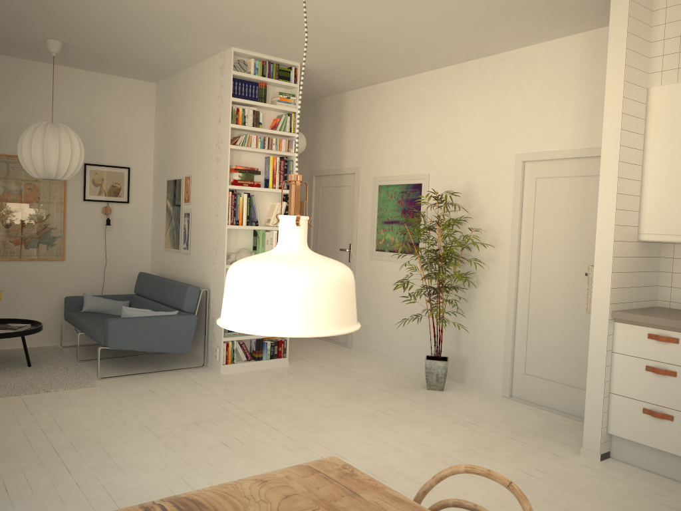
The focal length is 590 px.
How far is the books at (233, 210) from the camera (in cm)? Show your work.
Edge pixels: (233, 191), (232, 225)
Physical size ~ 30.5 cm
Size in pixels = sqrt((233 - 232)**2 + (225 - 191)**2) = 34 px
Depth = focal length * physical size / size in pixels = 590 * 30.5 / 34 = 529.3 cm
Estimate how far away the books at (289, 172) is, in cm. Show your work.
Edge pixels: (289, 159), (288, 190)
Physical size ~ 29.9 cm
Size in pixels = sqrt((289 - 288)**2 + (190 - 159)**2) = 31 px
Depth = focal length * physical size / size in pixels = 590 * 29.9 / 31 = 569.1 cm
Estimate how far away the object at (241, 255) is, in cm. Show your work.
Edge pixels: (226, 264), (253, 251)
Physical size ~ 27.6 cm
Size in pixels = sqrt((253 - 226)**2 + (264 - 251)**2) = 30 px
Depth = focal length * physical size / size in pixels = 590 * 27.6 / 30 = 542.8 cm
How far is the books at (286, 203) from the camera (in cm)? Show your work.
Edge pixels: (285, 194), (285, 214)
Physical size ~ 19.4 cm
Size in pixels = 214 - 194 = 20 px
Depth = focal length * physical size / size in pixels = 590 * 19.4 / 20 = 572.3 cm
